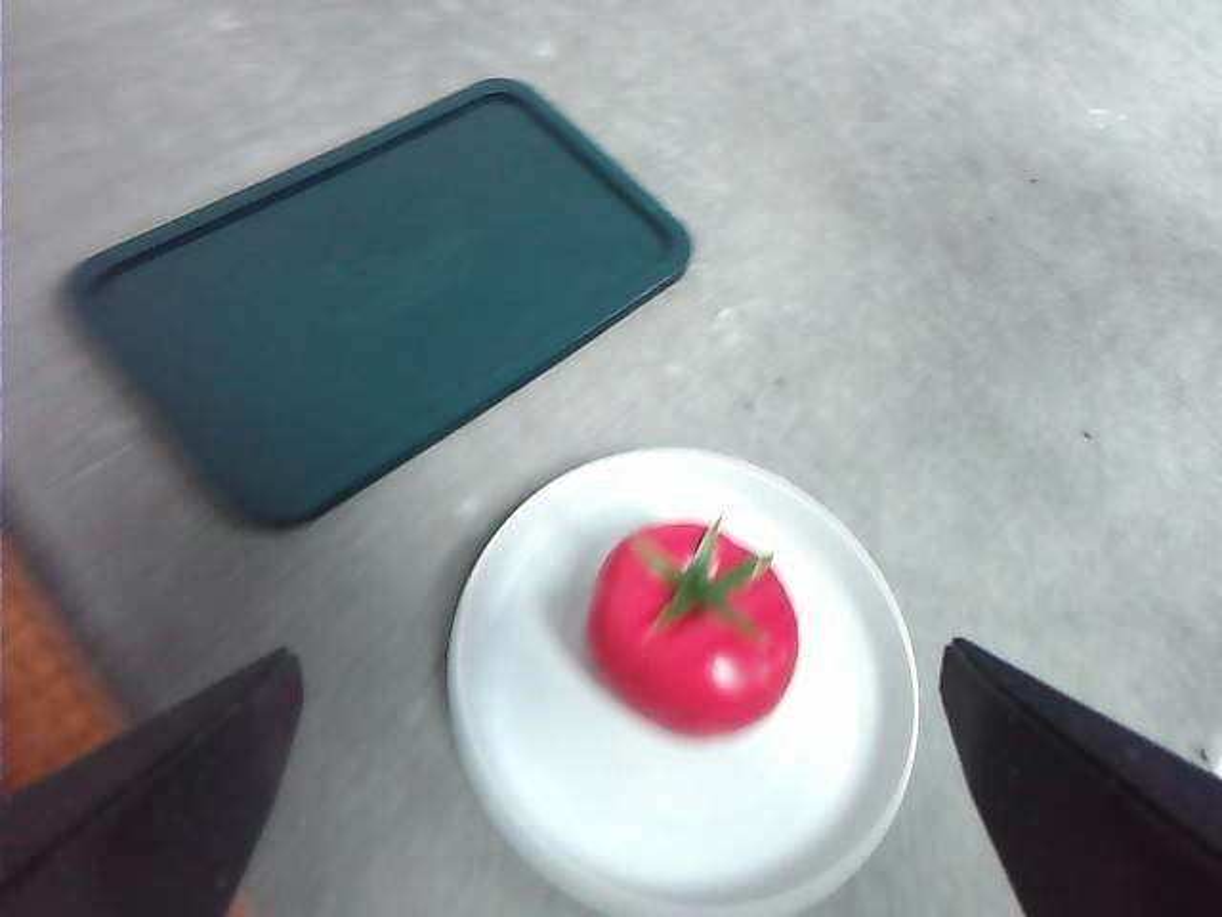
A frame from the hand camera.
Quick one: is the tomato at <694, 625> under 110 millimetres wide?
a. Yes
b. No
a

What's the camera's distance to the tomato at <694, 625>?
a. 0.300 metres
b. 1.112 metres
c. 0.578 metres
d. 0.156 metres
a

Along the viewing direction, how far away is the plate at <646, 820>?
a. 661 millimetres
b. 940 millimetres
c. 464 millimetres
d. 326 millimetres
d

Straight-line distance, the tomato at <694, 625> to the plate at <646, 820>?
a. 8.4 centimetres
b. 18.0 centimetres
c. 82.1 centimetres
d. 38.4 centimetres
a

